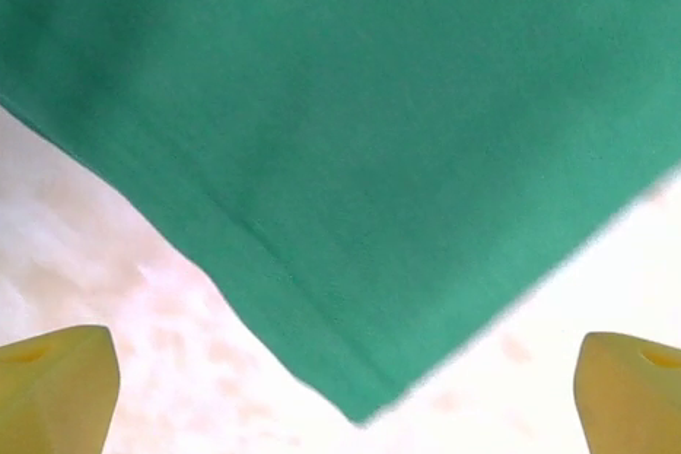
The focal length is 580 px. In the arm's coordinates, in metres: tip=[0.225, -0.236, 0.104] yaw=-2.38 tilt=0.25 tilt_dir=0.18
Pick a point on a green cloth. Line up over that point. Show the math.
Green cloth: pixel (378, 41)
Spot straight below the gripper: (407, 174)
Gap right in the picture ≈ -0.010 m
Gap up in the picture ≈ 0.040 m
Picture right, in the arm's axes = (cos(yaw), sin(yaw)) = (cos(-2.38), sin(-2.38)) = (-0.724, -0.690)
Picture up, in the arm's axes = (-sin(yaw), cos(yaw)) = (0.690, -0.724)
Move = gap right · picture right + gap up · picture up = -0.010 · (-0.724, -0.690) + 0.040 · (0.690, -0.724) = (0.035, -0.022) m
Target = tip + move = (0.225, -0.236) + (0.035, -0.022) = (0.260, -0.258) m
Distance to move = √(0.035² + (-0.022)²) = 0.041 m
Lined up already (within 0.02 m)? 0.041 ≥ 0.02, so no
